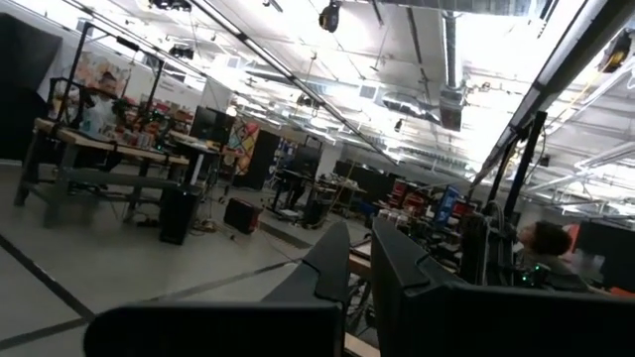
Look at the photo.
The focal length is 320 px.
distance from camera to pixel (232, 277)?
Around 3.19m
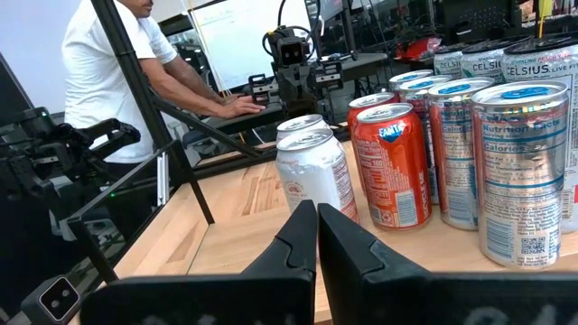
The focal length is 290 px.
distance from camera to pixel (454, 92)?
Around 0.24m
